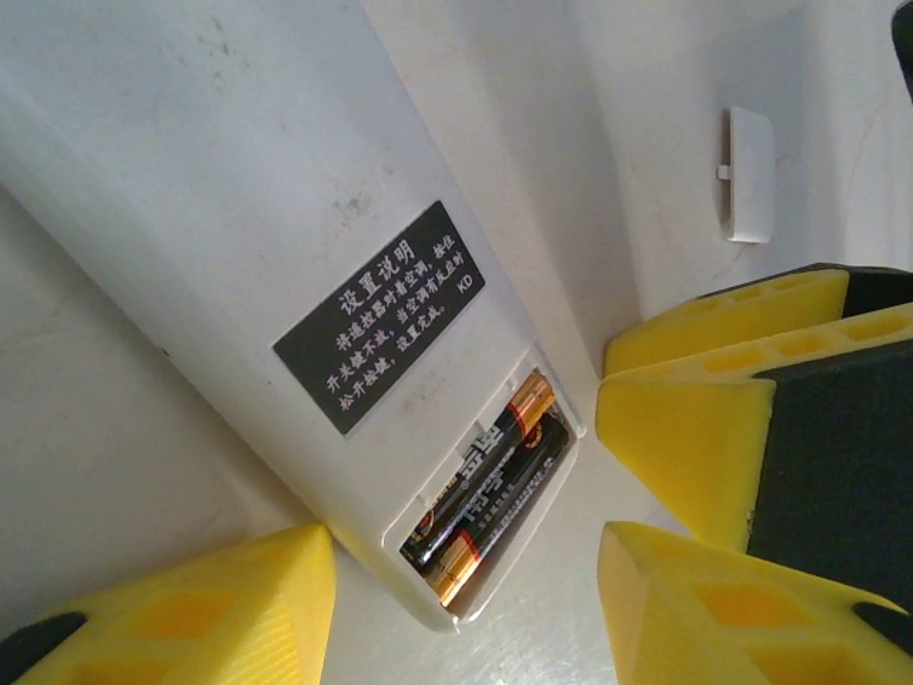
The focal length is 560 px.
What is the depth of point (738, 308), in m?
0.14
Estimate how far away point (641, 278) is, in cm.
16.6
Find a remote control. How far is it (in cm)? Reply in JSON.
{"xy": [216, 214], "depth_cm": 6.7}
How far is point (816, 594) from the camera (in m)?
0.07
